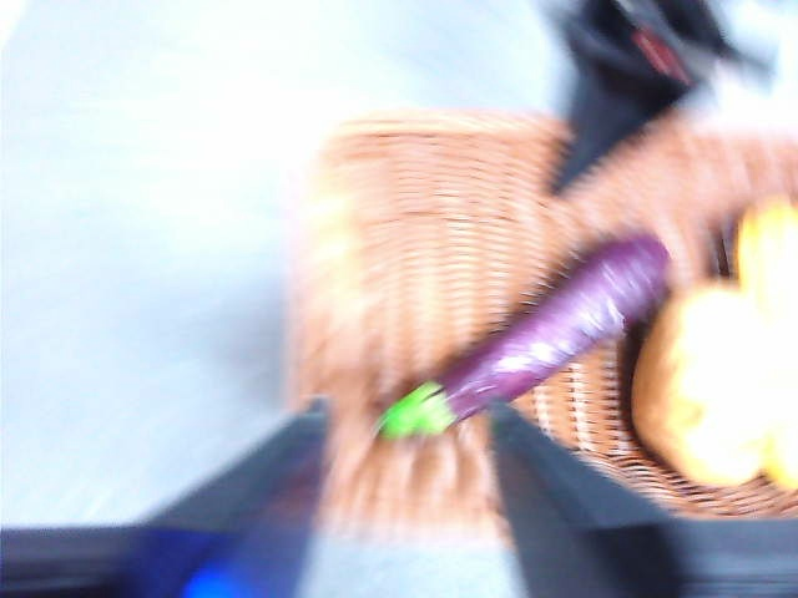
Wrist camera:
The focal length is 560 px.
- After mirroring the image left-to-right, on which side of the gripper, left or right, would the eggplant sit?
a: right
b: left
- b
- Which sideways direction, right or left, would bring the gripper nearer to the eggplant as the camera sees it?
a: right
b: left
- a
